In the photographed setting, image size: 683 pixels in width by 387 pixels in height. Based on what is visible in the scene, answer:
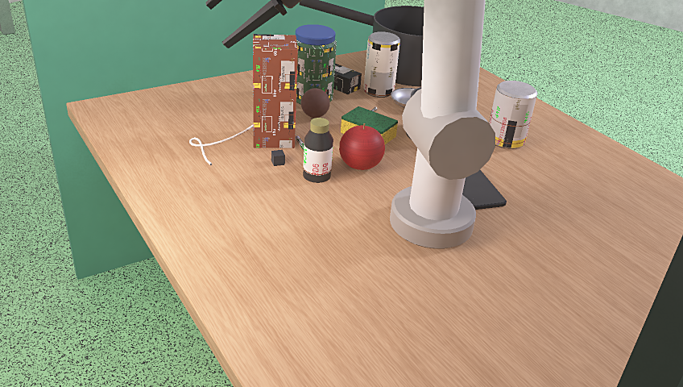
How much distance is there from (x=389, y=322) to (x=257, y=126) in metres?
0.47

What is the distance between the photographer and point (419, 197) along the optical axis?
99.0cm

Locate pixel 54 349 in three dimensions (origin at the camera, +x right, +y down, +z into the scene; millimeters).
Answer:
(-673, 365, 1578)

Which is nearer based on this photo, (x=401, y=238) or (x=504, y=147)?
(x=401, y=238)

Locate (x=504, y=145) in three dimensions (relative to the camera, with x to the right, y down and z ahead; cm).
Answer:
(30.5, -9.0, 125.9)

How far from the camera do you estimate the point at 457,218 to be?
1.00 m

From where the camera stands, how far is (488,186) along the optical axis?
1135mm

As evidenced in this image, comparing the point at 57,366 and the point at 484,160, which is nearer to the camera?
the point at 484,160

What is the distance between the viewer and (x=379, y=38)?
4.476 feet

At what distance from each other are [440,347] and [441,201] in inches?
9.10

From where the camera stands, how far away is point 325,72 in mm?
1317

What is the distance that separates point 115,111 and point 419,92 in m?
0.63

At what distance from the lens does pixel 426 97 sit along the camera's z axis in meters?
0.91

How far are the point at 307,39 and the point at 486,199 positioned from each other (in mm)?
463

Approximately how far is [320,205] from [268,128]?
20.3 cm

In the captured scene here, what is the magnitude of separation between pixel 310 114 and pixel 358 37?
656 mm

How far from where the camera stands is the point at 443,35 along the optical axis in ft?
2.75

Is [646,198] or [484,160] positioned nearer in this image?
[484,160]

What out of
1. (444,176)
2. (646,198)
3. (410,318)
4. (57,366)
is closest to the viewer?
(410,318)

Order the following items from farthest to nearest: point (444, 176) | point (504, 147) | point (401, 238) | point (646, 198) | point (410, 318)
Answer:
point (504, 147) > point (646, 198) > point (401, 238) > point (444, 176) > point (410, 318)

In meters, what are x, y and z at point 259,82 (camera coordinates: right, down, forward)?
(-0.138, -0.187, 1.136)

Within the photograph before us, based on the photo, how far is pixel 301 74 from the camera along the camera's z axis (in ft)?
4.33

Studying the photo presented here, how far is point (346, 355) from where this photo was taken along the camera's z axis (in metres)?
0.81
